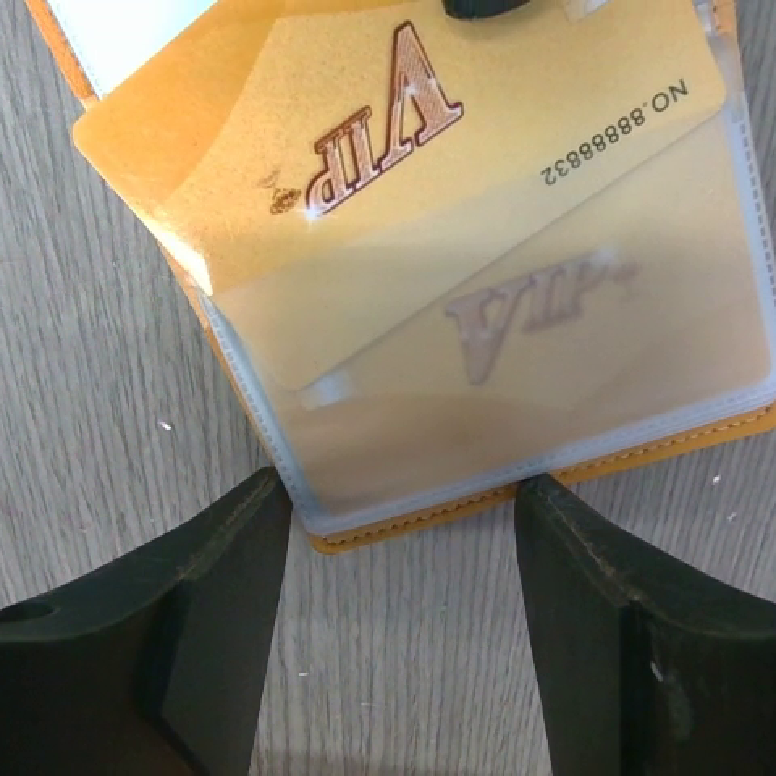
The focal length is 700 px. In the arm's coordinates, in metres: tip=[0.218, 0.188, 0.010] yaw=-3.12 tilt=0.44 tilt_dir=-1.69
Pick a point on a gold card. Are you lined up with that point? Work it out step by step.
Gold card: pixel (346, 144)
Going straight down, the gripper lands at: (397, 481)
Error right in the image ≈ -0.009 m
Error up in the image ≈ 0.069 m
Image right, in the arm's axes = (cos(yaw), sin(yaw)) = (cos(-3.12), sin(-3.12)) = (-1.000, -0.022)
Image up, in the arm's axes = (-sin(yaw), cos(yaw)) = (0.022, -1.000)
Move = error right · image right + error up · image up = -0.009 · (-1.000, -0.022) + 0.069 · (0.022, -1.000) = (0.011, -0.069) m
New position = tip + move = (0.218, 0.188) + (0.011, -0.069) = (0.229, 0.119) m
Length of the move = √(0.011² + (-0.069)²) = 0.070 m
Lined up (within 0.02 m)? 0.070 ≥ 0.02, so no
